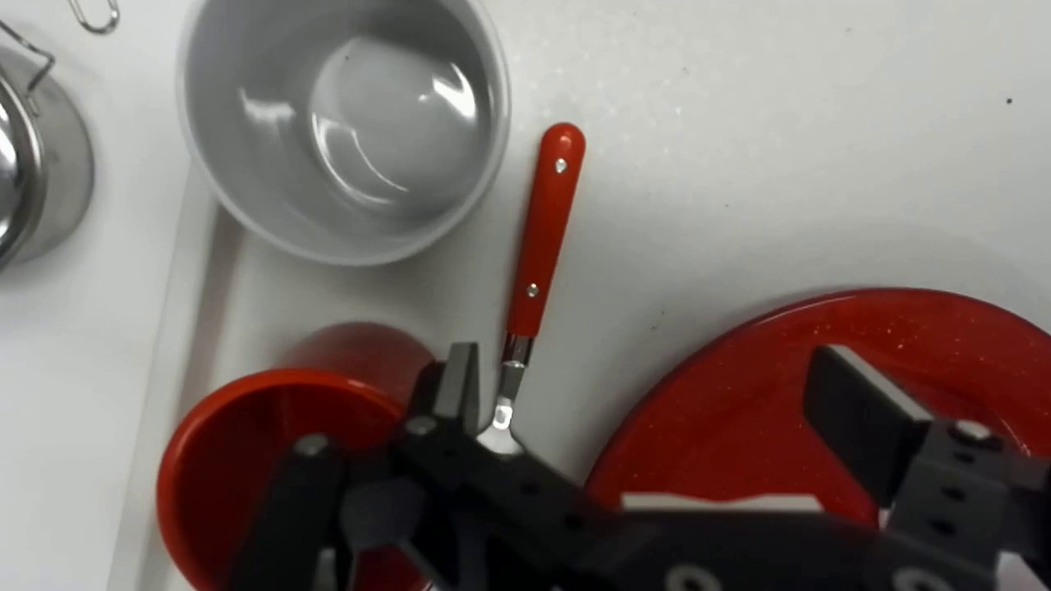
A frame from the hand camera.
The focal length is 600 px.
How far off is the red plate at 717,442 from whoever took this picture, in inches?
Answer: Maybe 11 inches.
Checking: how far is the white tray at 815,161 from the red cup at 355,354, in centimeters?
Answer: I get 20 centimeters.
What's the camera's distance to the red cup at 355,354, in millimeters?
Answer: It's roughly 210 millimeters from the lens.
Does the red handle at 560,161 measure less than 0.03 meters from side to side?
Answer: yes
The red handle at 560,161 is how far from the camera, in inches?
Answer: Roughly 9 inches from the viewpoint.
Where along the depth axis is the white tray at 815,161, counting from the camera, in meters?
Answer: That's 0.25 meters.
